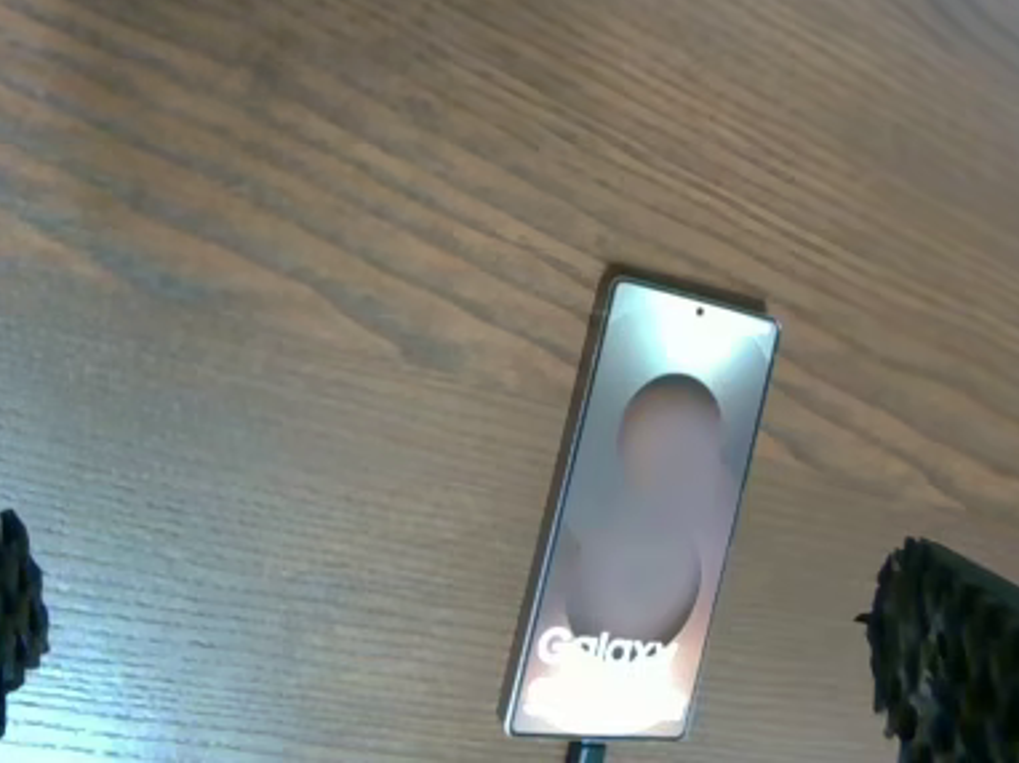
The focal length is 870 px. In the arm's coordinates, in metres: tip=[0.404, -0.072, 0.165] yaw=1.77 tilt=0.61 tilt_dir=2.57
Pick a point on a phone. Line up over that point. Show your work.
Phone: at (662, 420)
Where the gripper would land: (197, 379)
Offset right in the picture ≈ 0.159 m
Offset up in the picture ≈ -0.021 m
Picture right, in the arm's axes = (cos(yaw), sin(yaw)) = (cos(1.77), sin(1.77)) = (-0.198, 0.980)
Picture up, in the arm's axes = (-sin(yaw), cos(yaw)) = (-0.980, -0.198)
Move = offset right × picture right + offset up × picture up = 0.159 × (-0.198, 0.980) + (-0.021) × (-0.980, -0.198) = (-0.011, 0.160) m
Target = tip + move = (0.404, -0.072) + (-0.011, 0.160) = (0.393, 0.088) m
Length of the move = √((-0.011)² + 0.160²) = 0.160 m
Lined up before moving (within 0.02 m)? 0.160 ≥ 0.02, so no
